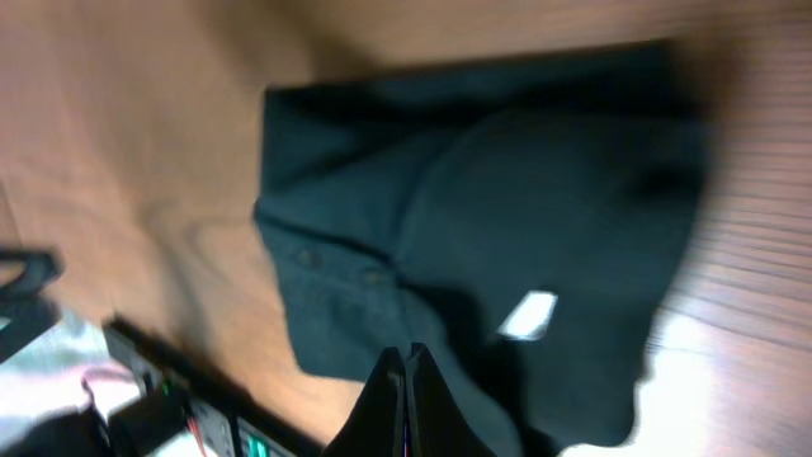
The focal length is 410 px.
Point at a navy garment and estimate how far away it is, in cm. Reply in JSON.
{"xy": [475, 184], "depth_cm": 18.4}
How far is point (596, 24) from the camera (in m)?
0.166
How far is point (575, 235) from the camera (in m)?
0.165
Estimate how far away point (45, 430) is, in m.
0.385
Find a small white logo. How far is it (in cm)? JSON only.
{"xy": [523, 328], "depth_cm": 19.9}
